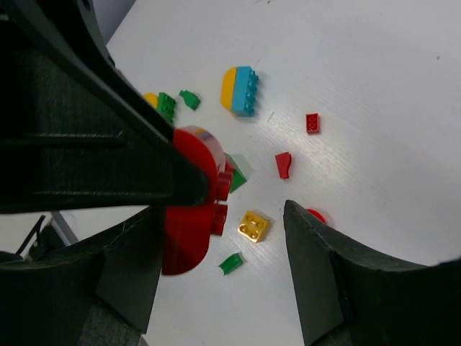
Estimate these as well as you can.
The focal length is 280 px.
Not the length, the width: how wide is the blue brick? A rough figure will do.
3 centimetres
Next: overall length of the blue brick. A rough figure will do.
7 centimetres
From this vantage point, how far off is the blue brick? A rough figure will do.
39 centimetres
